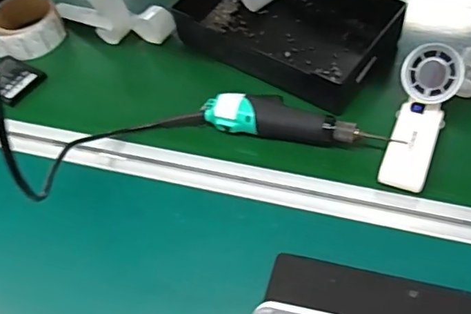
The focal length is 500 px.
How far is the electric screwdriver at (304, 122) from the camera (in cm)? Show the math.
Edge pixels: (201, 113), (391, 139)
Physical span parallel to the image plane ≈ 21.6 cm
Span in the image = √((391 − 201)² + (139 − 113)²) = 192 px
Distance = focal length × physical span ÷ span in the image = 500 × 21.6 ÷ 192 = 56.2 cm
